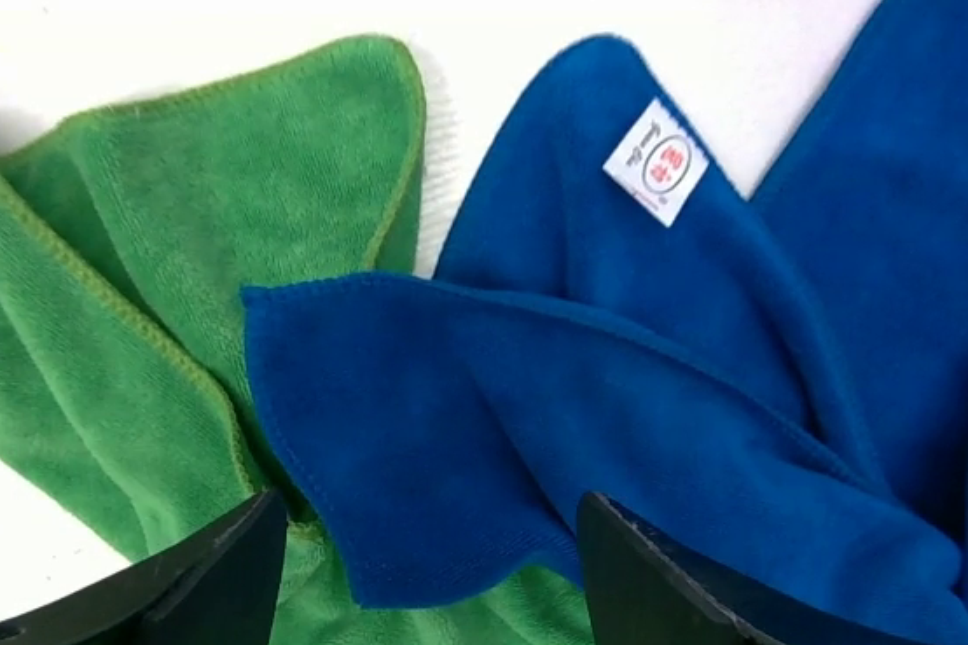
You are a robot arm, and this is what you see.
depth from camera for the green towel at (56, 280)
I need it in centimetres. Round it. About 19 centimetres from the camera.
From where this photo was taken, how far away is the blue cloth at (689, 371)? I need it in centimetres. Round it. I'd say 20 centimetres.
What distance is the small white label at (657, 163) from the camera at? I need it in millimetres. Its depth is about 197 millimetres.
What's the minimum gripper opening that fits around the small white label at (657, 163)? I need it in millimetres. 25 millimetres wide.
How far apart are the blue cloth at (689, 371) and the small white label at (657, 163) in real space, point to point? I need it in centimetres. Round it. I get 6 centimetres.
